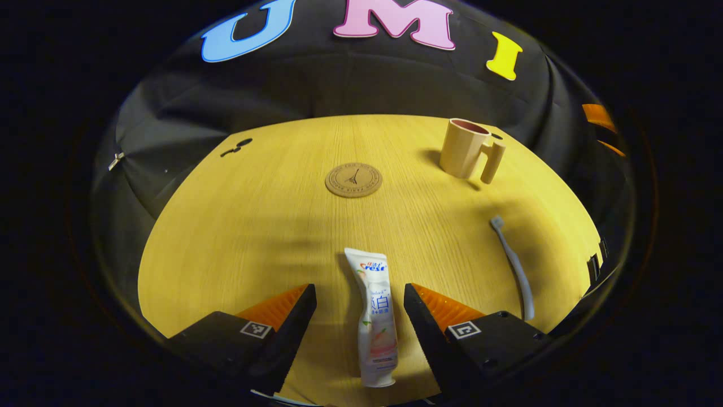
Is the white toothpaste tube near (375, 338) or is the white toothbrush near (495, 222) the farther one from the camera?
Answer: white toothbrush
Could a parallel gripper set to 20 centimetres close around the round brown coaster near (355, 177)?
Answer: yep
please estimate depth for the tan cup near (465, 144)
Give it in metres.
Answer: 0.237
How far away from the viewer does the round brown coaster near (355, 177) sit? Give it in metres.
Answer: 0.286
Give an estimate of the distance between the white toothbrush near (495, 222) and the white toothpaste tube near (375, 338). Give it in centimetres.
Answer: 23.7
